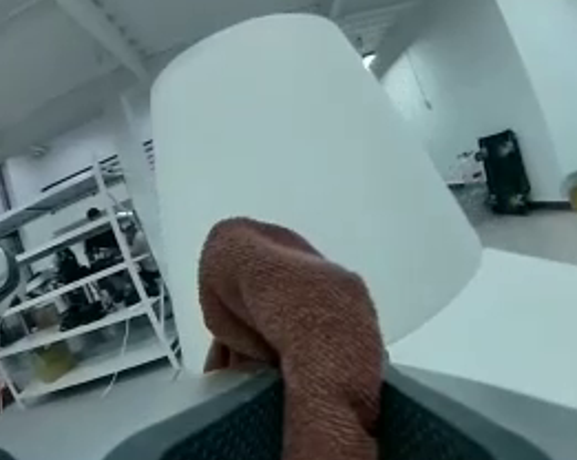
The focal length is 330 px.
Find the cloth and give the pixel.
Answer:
(306,419)

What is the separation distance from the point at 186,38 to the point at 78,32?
1.10 metres

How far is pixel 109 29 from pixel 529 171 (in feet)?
13.37

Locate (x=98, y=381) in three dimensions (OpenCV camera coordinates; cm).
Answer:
(-196.3, 156.4, 312.2)

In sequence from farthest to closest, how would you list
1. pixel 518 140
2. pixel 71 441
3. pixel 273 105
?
pixel 518 140 > pixel 71 441 > pixel 273 105

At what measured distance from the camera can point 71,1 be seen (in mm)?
1729

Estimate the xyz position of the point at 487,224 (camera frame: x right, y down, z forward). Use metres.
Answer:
(2.094, -0.031, 3.148)

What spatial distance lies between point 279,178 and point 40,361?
4.08 m

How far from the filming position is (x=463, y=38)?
2.89 meters

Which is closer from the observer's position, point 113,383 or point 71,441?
point 71,441

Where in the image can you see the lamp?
[306,175]

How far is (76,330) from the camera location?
288.1 centimetres

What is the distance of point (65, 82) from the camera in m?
2.91

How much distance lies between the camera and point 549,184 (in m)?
2.61

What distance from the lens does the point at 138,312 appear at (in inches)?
113.36

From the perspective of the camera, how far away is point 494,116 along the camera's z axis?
9.756 feet

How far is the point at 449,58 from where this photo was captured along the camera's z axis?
3.23 m

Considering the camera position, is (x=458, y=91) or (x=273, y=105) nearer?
(x=273, y=105)

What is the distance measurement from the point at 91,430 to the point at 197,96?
293.7 centimetres
